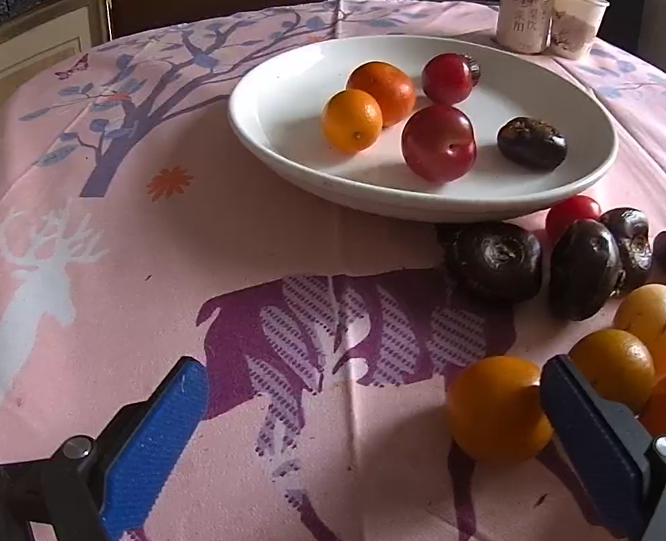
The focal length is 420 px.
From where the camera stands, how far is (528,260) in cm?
16.2

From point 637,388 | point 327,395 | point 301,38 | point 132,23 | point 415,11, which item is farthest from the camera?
point 132,23

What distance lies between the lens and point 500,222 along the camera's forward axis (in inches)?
6.95

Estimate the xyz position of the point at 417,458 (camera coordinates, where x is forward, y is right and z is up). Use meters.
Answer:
(0.130, 0.028, -0.065)

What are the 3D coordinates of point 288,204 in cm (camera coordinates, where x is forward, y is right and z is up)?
(22.2, -2.4, 3.5)

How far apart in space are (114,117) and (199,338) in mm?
266

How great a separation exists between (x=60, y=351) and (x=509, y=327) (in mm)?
204

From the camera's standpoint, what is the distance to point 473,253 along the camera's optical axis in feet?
0.547

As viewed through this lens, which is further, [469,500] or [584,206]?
[584,206]

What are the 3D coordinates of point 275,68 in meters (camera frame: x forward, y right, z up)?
(0.288, -0.047, 0.153)

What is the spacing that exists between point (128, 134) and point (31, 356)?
0.668 ft

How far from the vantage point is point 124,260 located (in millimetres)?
201

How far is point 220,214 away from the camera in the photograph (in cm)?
22.0

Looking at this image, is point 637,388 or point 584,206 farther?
point 584,206

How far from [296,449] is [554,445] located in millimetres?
93

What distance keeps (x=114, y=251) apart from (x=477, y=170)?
211 millimetres

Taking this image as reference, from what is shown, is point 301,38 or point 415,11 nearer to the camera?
point 301,38

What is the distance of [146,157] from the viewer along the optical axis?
0.875 feet

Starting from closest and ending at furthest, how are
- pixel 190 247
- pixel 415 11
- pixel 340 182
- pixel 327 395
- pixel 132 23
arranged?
pixel 327 395 → pixel 340 182 → pixel 190 247 → pixel 415 11 → pixel 132 23

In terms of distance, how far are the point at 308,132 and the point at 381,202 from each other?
11.5 centimetres

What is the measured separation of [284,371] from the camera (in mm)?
157

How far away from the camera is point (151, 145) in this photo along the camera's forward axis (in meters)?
0.278

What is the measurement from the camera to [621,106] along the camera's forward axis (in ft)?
0.991
